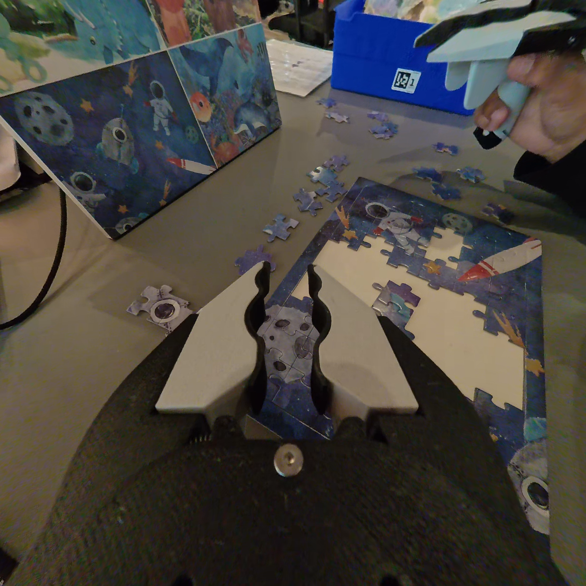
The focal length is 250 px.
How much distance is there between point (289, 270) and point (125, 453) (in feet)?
0.619

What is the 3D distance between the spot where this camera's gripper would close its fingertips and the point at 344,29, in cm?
49.6

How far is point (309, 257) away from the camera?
23.9 cm

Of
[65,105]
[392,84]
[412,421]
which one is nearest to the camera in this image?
[412,421]

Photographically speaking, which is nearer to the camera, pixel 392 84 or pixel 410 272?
pixel 410 272

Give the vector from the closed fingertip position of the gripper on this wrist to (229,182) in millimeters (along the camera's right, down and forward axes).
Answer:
(-78, -120, 146)

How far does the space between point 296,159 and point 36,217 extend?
0.297 metres

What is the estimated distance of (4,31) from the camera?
0.508ft

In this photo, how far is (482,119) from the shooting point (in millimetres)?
266

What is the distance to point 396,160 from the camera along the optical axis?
347 mm

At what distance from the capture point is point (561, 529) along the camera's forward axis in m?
0.139

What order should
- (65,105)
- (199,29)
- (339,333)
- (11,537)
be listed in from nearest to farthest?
1. (339,333)
2. (11,537)
3. (65,105)
4. (199,29)

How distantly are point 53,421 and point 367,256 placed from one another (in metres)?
0.269

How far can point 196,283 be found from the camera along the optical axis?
21.6 cm

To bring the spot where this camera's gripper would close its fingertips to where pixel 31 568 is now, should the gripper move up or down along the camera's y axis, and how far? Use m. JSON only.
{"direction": "down", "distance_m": 0.059}

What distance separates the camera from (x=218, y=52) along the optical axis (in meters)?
0.269

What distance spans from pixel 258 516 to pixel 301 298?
0.574 feet

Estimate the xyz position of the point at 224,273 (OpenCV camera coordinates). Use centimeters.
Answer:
(-6.2, -1.8, 22.5)

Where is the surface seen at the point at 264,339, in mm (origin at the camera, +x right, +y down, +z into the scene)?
(-22, 36, 191)

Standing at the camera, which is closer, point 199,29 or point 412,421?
point 412,421

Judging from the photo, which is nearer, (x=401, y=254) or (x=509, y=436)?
(x=509, y=436)

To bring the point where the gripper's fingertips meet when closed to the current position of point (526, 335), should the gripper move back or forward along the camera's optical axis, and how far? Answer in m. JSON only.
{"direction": "forward", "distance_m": 0.054}

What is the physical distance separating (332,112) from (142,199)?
351 mm

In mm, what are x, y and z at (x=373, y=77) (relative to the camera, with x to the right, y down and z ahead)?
(145, -389, 444)

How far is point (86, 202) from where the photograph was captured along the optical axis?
0.209 meters

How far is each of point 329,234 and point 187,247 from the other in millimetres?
143

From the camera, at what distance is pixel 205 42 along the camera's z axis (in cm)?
25.6
